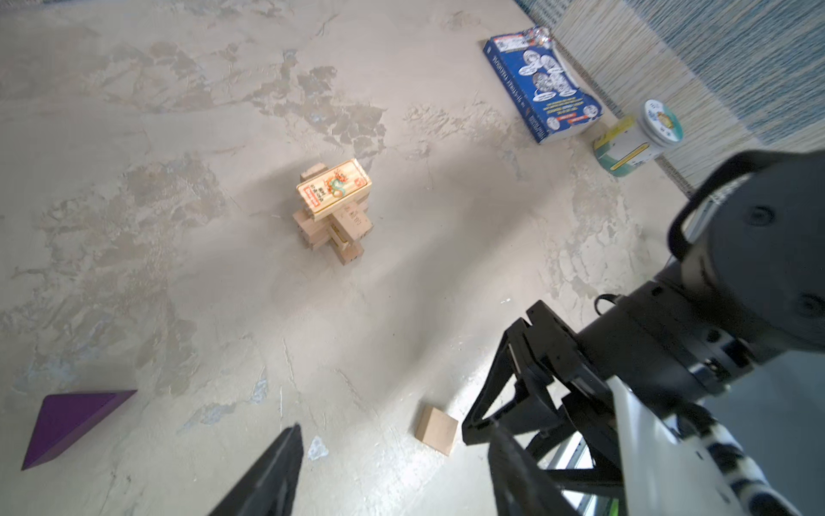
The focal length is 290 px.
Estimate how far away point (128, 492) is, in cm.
21.4
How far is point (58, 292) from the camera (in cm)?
24.1
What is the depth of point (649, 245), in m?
0.47
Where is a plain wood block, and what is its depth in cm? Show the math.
Pixel: (436, 428)
Endpoints: (419, 420), (454, 438)
Span in the image = √((454 − 419)² + (438 − 420)²) = 39 px
Actual span ≈ 3.6 cm
Distance = focal length × actual span / span in the image = 290 × 3.6 / 39 = 26.8 cm
